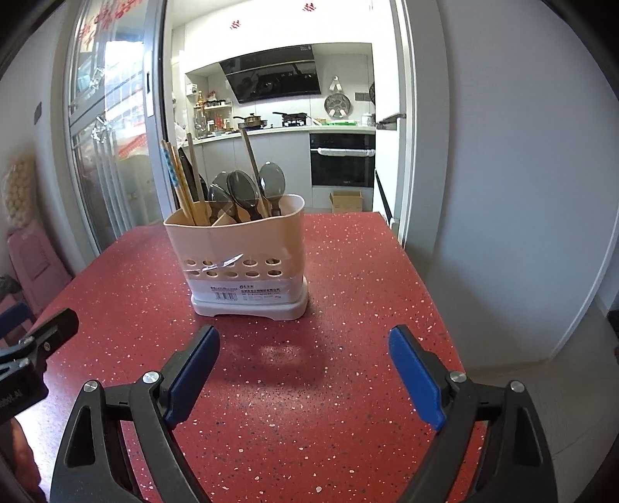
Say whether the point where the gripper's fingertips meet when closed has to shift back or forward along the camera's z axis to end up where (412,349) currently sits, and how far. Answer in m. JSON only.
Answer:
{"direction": "back", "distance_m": 0.041}

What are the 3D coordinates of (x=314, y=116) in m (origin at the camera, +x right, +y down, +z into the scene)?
(0.097, -1.436, 1.993)

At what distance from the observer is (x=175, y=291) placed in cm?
34.1

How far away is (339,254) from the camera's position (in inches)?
16.34

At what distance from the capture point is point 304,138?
1711 mm

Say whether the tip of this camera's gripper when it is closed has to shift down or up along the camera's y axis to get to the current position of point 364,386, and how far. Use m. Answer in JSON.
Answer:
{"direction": "down", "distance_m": 0.080}

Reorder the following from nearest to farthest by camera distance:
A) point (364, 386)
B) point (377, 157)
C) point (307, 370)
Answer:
point (364, 386), point (307, 370), point (377, 157)

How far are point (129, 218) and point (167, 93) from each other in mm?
501

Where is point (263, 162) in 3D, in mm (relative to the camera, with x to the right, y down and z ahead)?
(-351, -875, 1888)

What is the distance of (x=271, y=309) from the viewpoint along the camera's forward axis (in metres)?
0.275

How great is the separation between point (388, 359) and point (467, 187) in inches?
14.56

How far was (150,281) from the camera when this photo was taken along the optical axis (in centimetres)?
36.6

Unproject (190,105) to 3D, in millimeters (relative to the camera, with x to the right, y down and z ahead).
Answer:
(-1158, -1621, 1821)

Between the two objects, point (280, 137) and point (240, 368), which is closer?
point (240, 368)

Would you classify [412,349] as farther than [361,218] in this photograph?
No

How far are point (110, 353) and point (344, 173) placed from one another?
188.9 centimetres

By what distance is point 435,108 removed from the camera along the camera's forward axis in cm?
30.9

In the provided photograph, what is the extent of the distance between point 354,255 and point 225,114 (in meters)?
2.451

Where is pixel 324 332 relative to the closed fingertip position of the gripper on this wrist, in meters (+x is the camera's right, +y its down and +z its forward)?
(0.022, 0.041, 0.138)

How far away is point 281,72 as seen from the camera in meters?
1.756

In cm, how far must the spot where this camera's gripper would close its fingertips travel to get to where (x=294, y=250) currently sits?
12.5

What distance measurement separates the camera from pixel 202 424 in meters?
0.168

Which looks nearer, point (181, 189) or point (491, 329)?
point (181, 189)

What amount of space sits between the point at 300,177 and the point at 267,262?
1808mm

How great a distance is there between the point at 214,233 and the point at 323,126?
1.759 meters

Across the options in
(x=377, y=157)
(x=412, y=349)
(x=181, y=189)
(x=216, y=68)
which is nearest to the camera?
(x=412, y=349)

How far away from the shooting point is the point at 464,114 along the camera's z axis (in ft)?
0.969
